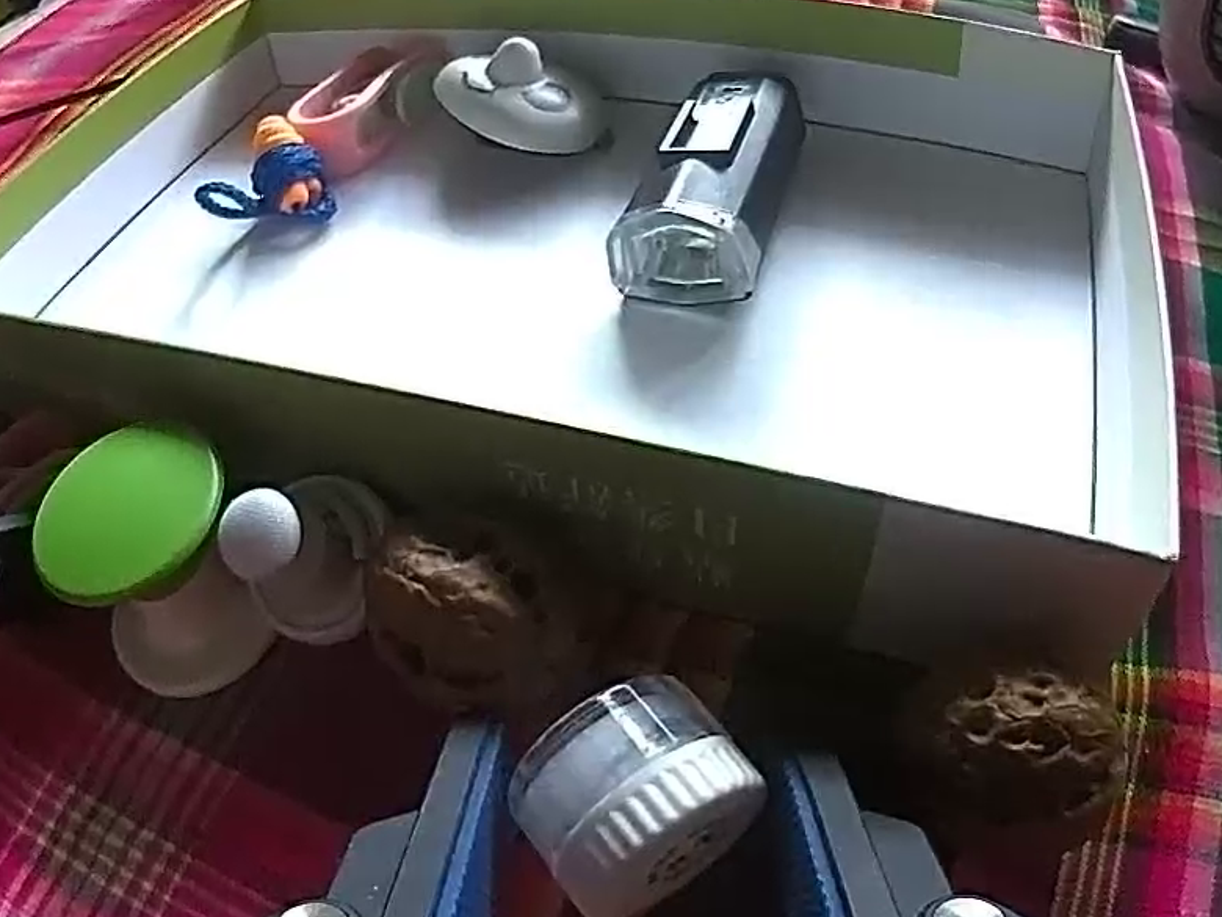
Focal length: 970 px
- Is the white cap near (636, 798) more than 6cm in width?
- No.
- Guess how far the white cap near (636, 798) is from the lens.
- Around 10.2cm.
